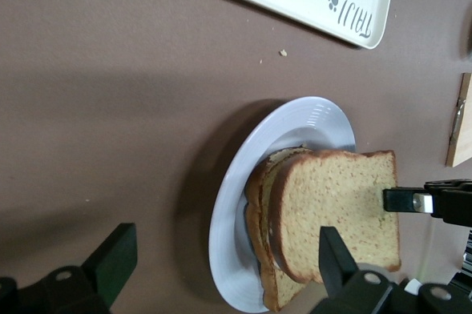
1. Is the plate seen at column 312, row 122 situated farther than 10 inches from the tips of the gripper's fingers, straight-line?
nope
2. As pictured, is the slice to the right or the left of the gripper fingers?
right
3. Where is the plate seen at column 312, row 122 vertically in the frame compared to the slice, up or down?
up
